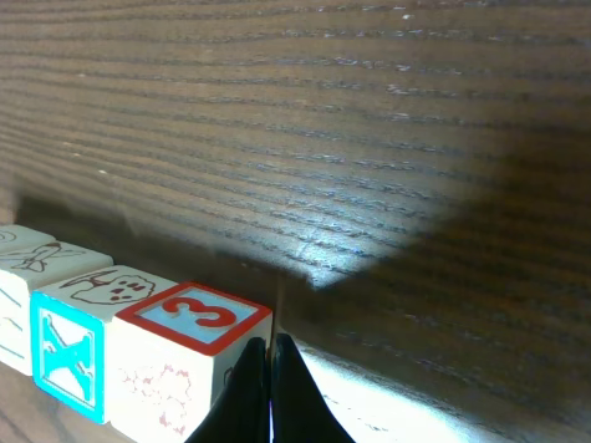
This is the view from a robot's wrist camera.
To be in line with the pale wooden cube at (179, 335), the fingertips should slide 2 centimetres left.
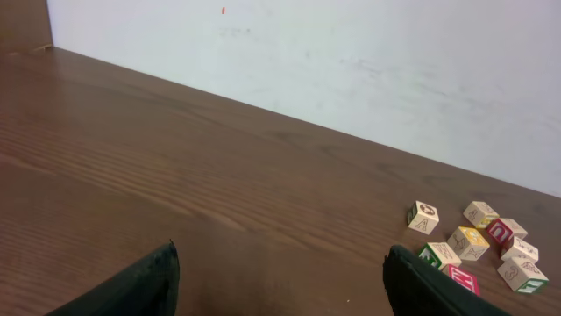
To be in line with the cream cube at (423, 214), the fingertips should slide 19 centimetres right.
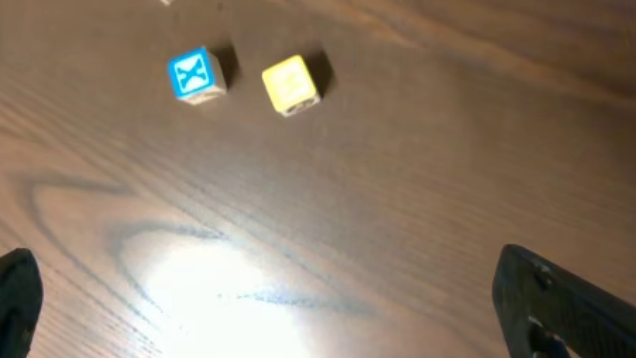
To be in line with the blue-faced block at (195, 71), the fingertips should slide 5 centimetres left.
